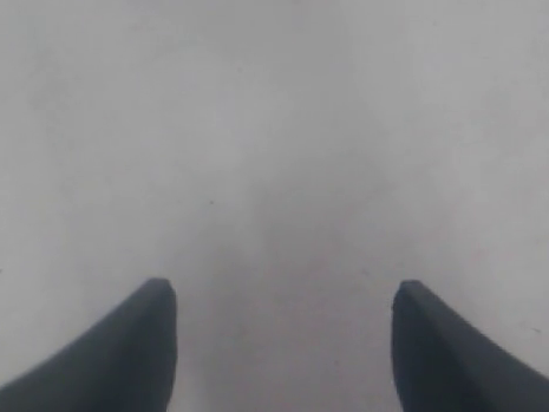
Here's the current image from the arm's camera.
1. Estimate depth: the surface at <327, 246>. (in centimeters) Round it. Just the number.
21
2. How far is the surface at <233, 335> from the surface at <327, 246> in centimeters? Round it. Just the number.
5
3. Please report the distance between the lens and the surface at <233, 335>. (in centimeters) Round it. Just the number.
21
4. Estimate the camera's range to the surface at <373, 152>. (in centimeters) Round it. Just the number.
21
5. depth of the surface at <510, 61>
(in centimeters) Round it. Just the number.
21
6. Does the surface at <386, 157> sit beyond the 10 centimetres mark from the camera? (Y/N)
Y
